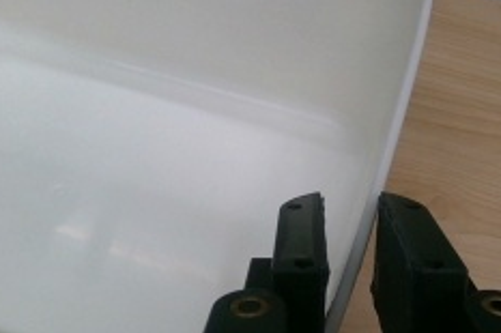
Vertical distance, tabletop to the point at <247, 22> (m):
0.041
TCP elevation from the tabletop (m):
0.082
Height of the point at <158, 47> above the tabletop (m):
0.016
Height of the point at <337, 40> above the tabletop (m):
0.046
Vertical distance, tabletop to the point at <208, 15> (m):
0.039
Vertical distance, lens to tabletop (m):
0.181
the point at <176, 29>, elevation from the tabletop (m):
0.028
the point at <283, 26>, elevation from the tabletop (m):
0.045
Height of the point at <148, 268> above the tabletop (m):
0.000
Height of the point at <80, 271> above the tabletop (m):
0.000
